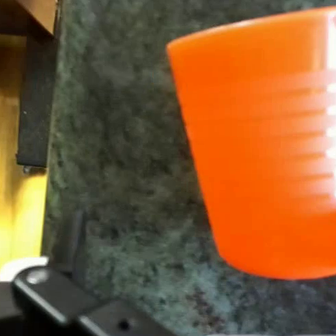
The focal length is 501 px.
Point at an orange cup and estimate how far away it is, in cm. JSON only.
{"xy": [284, 148], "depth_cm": 15.4}
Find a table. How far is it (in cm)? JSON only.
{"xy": [121, 101], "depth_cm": 22.4}
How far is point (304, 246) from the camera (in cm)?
16.3
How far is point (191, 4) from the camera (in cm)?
21.9
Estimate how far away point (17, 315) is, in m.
0.11
